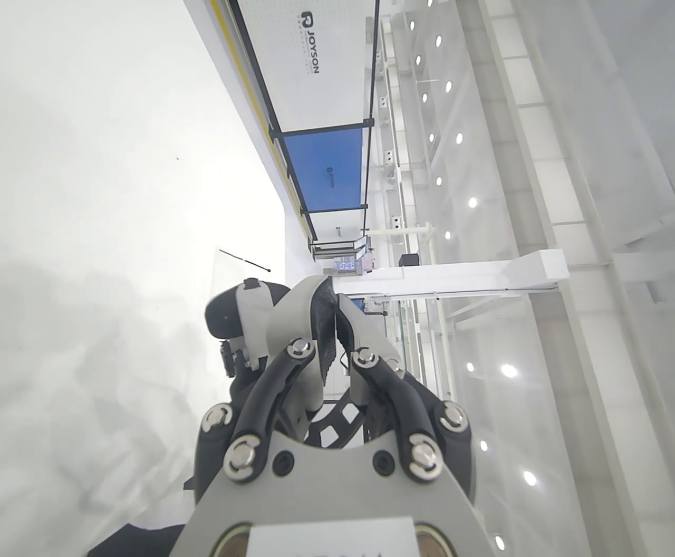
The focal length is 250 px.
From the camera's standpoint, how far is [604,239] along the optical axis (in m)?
2.681

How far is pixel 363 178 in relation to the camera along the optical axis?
2.658 metres

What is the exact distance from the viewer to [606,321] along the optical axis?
2586 millimetres

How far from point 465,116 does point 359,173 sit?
302.6 cm

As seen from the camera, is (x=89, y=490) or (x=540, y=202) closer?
(x=89, y=490)

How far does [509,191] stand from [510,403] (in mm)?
3136

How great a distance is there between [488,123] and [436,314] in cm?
337.3

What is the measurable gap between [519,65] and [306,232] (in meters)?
3.881

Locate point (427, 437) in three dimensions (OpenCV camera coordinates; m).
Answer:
(0.025, 0.039, 0.064)

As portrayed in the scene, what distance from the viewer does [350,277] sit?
13.038 feet

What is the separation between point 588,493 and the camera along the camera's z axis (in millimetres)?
2476

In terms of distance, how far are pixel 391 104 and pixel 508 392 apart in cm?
562.2

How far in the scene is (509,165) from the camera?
3510 millimetres

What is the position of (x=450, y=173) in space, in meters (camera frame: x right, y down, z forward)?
(2.199, -2.289, 4.494)

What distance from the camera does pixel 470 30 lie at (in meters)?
3.797

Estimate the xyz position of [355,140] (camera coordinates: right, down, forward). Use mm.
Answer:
(199, -1499, 2297)

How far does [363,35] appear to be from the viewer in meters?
1.644

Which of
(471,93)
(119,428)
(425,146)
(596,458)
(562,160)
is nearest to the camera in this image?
(119,428)

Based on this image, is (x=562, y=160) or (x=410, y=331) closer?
(x=562, y=160)

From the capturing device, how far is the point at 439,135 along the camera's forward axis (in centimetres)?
458.8

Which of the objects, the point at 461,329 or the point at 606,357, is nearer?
the point at 606,357

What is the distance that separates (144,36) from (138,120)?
0.094m

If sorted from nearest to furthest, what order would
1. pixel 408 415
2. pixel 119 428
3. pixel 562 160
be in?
pixel 408 415 → pixel 119 428 → pixel 562 160
